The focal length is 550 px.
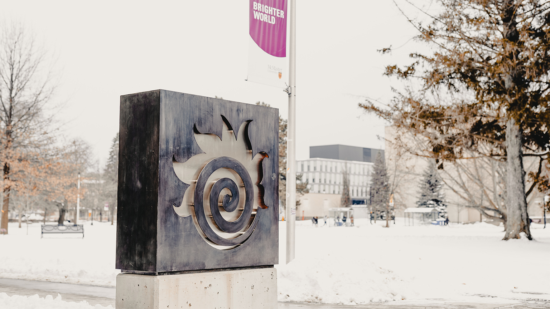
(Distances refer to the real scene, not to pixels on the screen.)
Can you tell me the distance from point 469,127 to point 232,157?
2144 centimetres

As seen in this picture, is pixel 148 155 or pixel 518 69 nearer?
pixel 148 155

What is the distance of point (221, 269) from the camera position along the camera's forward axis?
6.41m

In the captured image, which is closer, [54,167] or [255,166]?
[255,166]

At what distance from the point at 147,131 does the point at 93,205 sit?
2863 inches

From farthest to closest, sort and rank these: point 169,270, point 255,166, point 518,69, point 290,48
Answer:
point 518,69, point 290,48, point 255,166, point 169,270

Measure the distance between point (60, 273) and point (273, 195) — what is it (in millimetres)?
9737

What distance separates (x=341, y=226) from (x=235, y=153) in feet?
160

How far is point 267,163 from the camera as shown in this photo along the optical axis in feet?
23.2

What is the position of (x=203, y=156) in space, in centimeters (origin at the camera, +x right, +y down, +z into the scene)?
(-83, 2, 637)

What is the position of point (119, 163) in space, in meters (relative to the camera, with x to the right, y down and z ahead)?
(-1.73, 0.10, 6.12)

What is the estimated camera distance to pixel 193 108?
20.5 feet

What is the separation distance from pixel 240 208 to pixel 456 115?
16.9 m

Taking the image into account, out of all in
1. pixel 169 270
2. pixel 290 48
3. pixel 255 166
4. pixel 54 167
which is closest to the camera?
pixel 169 270

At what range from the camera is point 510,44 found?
19266 mm

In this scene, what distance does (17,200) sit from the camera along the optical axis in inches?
2116

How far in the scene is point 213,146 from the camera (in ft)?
21.3

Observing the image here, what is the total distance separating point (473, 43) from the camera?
2141 centimetres

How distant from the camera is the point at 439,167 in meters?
23.2

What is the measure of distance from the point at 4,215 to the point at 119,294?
32912mm

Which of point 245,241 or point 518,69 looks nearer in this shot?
point 245,241

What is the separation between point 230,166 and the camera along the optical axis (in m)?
6.57

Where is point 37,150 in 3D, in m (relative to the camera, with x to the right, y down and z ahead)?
(-14.79, -0.26, 34.16)
